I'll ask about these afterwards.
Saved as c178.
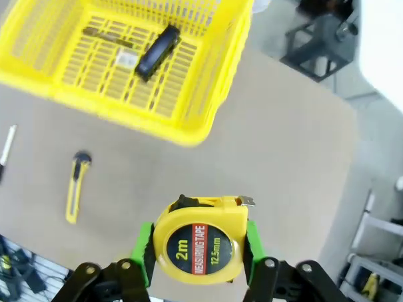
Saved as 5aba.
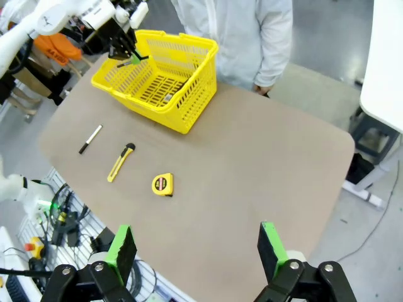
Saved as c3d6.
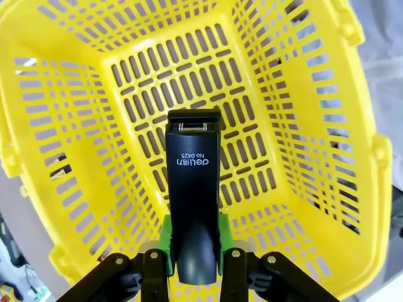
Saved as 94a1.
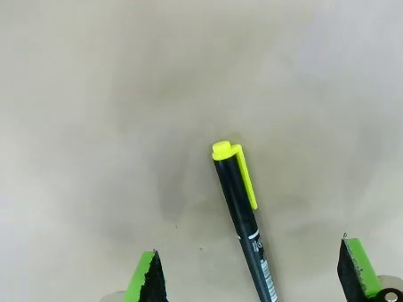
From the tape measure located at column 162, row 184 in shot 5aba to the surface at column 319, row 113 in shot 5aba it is 1465 millimetres.
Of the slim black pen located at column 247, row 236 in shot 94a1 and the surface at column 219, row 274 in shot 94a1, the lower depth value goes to the slim black pen located at column 247, row 236 in shot 94a1.
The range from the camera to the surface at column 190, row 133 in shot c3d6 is 104 millimetres.
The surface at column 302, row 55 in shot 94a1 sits 132 millimetres from the camera.
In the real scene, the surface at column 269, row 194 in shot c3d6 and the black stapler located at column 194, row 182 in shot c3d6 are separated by 242 millimetres, point to point.
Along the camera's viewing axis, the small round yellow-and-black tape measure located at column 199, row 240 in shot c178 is 120 millimetres out.
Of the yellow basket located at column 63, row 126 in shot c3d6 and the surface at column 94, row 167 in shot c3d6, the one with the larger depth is the surface at column 94, row 167 in shot c3d6.
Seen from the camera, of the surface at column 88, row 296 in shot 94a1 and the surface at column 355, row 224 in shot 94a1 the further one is the surface at column 88, row 296 in shot 94a1.
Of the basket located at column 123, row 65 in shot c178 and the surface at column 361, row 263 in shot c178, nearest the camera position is the basket located at column 123, row 65 in shot c178.
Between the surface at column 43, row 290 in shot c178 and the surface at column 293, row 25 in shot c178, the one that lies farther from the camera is the surface at column 293, row 25 in shot c178.
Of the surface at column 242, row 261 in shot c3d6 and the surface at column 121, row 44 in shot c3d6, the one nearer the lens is the surface at column 242, row 261 in shot c3d6.
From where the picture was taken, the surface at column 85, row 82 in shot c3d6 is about 240 millimetres away.
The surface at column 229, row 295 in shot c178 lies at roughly 506 millimetres from the camera.
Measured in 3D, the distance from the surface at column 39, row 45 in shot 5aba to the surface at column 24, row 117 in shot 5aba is 1215 millimetres.
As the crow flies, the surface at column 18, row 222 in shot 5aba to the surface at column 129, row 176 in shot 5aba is 2133 millimetres.
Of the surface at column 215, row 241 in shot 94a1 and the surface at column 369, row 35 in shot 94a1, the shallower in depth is the surface at column 369, row 35 in shot 94a1.
